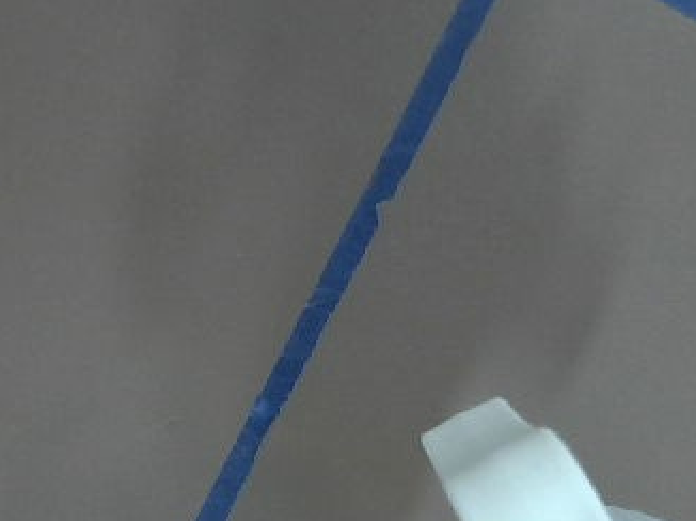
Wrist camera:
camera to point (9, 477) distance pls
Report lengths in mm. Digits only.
344
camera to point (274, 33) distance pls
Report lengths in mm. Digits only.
318
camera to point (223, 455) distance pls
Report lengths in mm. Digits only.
347
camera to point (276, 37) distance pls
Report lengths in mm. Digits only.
318
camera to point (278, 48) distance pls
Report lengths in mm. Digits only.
319
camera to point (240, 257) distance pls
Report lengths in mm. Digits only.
332
